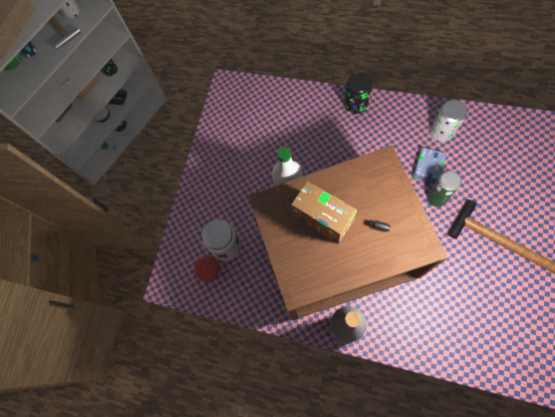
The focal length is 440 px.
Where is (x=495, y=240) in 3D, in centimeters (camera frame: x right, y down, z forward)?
(55.9, 8.4, 118.8)

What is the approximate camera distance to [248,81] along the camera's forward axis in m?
1.426

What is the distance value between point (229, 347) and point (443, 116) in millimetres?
1236

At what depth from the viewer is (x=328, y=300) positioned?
1.169m

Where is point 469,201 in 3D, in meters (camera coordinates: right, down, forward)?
(0.508, -0.020, 1.219)

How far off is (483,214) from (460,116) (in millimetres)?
270

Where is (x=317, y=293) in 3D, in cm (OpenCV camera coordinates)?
(8.5, 18.3, 95.4)

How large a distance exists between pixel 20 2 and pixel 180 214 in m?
0.903

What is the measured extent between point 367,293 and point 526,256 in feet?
1.329

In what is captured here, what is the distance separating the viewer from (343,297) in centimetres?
116.8

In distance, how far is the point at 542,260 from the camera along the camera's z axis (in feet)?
3.793

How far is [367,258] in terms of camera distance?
97.1cm

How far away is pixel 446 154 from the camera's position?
129.3 centimetres

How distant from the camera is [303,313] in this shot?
1.162m

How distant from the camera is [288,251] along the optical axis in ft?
3.242

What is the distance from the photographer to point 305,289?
0.959 m

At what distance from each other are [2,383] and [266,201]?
37.61 inches

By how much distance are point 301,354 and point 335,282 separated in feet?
3.196
